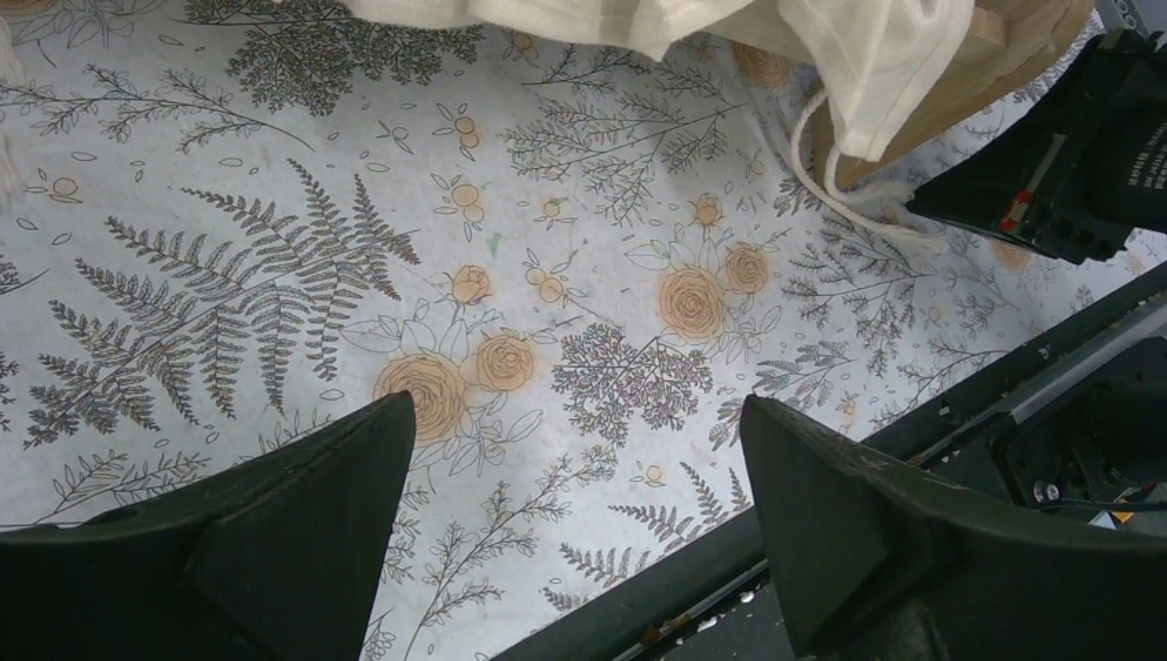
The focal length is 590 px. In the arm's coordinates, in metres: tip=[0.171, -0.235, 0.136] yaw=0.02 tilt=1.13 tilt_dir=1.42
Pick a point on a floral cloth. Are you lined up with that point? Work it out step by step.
Floral cloth: pixel (483, 219)
Where the gripper would land if it went straight down: (484, 439)
Gap right in the image ~ -0.005 m
Gap up in the image ~ 0.104 m
Image right, in the arm's axes = (cos(yaw), sin(yaw)) = (cos(0.02), sin(0.02)) = (1.000, 0.020)
Image up, in the arm's axes = (-sin(yaw), cos(yaw)) = (-0.020, 1.000)
Move = gap right * image right + gap up * image up = -0.005 * (1.000, 0.020) + 0.104 * (-0.020, 1.000) = (-0.007, 0.104) m
New position = tip + move = (0.171, -0.235) + (-0.007, 0.104) = (0.164, -0.131) m
Length of the move = sqrt((-0.007)**2 + 0.104**2) = 0.104 m
Lined up (within 0.02 m)? 0.104 >= 0.02, so no
